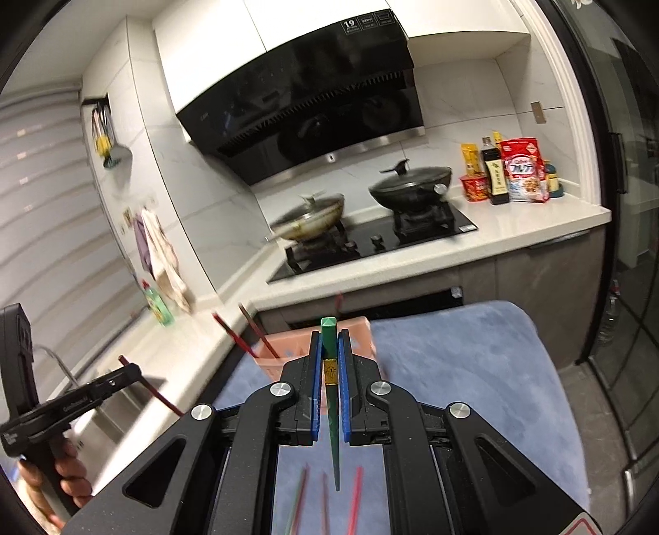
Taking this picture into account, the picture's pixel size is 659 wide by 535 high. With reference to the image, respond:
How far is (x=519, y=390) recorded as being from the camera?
288 millimetres

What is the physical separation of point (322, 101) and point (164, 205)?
711 millimetres

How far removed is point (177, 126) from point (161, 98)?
0.165 m

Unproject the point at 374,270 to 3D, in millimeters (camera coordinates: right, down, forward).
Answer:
(120, -17, 714)

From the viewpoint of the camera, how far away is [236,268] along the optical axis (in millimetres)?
1030

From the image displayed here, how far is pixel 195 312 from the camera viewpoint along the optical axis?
3.086 ft

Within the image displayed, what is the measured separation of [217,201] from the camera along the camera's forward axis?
986 millimetres

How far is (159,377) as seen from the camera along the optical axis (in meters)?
0.581

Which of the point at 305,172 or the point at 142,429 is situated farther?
the point at 305,172

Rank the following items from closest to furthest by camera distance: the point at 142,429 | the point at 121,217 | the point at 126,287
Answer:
the point at 142,429, the point at 121,217, the point at 126,287

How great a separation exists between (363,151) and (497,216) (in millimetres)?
639

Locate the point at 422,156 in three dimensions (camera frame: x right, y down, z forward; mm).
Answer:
(424, -562, 1044)

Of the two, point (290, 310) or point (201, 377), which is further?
point (290, 310)

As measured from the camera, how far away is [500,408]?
0.283m

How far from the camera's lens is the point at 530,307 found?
67.3cm

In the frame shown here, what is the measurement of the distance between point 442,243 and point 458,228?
0.322 ft

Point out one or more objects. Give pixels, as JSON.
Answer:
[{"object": "green chopstick", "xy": [332, 395]}]

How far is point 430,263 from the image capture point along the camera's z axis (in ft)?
2.190
